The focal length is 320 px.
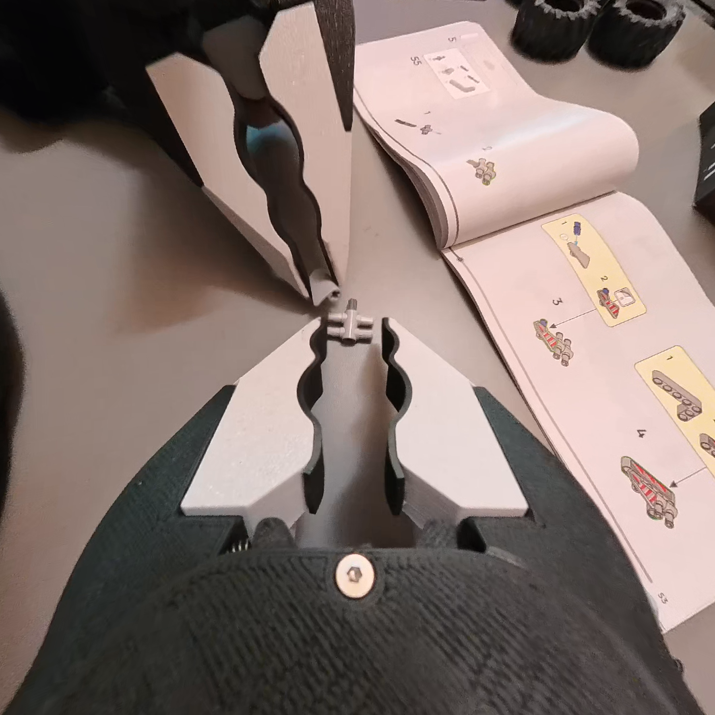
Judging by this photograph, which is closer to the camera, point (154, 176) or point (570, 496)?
point (570, 496)

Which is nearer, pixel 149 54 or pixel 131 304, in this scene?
pixel 149 54

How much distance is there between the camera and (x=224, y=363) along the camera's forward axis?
164mm

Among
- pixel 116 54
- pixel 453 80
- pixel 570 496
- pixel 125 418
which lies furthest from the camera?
pixel 453 80

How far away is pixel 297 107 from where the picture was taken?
0.125m

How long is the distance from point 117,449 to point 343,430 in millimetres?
104

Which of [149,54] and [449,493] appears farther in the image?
[149,54]

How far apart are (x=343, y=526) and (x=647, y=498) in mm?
138

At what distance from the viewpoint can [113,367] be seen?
0.527 feet

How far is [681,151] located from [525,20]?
148mm

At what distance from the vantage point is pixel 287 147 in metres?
0.211

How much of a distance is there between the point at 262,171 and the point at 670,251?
251mm

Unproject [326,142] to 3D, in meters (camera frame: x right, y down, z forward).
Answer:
(-0.013, -0.088, 0.130)

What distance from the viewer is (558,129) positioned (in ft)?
0.614

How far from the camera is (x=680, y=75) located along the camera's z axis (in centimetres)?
24.8

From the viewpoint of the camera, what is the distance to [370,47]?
24.5cm

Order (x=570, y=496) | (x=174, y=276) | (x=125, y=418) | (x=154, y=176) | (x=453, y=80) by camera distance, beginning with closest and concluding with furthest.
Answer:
1. (x=570, y=496)
2. (x=125, y=418)
3. (x=174, y=276)
4. (x=154, y=176)
5. (x=453, y=80)

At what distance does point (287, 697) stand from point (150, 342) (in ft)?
0.546

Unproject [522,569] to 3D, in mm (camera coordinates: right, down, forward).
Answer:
(26, 33, 51)

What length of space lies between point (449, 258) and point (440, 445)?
13.7 centimetres

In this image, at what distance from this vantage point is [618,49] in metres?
0.240

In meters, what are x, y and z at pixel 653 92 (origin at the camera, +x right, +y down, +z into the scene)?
(0.222, -0.198, 0.240)

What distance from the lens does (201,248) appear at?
184 millimetres
